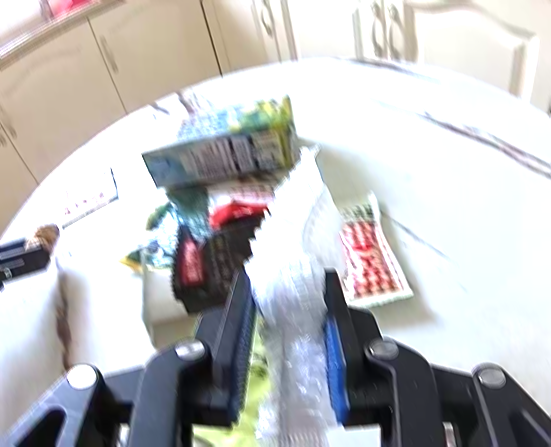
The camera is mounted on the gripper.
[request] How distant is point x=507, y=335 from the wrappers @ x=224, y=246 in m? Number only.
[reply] 0.169
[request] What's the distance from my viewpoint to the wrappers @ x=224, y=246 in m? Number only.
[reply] 0.204
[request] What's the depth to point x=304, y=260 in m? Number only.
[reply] 0.112
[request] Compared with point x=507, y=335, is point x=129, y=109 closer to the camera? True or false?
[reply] False
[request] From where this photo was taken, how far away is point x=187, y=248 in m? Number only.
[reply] 0.195
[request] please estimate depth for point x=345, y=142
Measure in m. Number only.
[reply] 0.291
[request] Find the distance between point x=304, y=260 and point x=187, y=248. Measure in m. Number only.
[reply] 0.102
